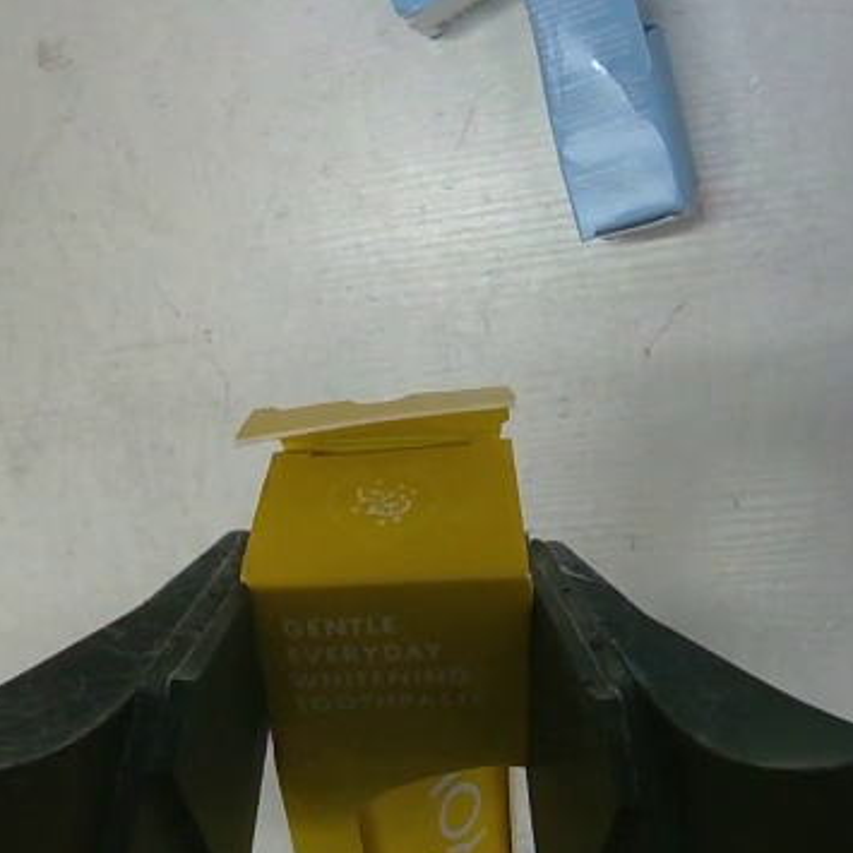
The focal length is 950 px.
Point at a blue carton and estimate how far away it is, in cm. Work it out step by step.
Location: (613, 106)
Endpoints: (537, 42), (640, 17)
Size in pixels = √((640 − 537)² + (42 − 17)²) = 106 px
Actual size ≈ 3.0 cm
Depth = focal length × actual size ÷ size in pixels = 950 × 3.0 ÷ 106 = 26.9 cm
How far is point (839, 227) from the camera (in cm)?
29.3
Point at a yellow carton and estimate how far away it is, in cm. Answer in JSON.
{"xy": [385, 565], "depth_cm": 12.1}
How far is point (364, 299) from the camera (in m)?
0.36
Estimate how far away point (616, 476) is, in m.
0.33
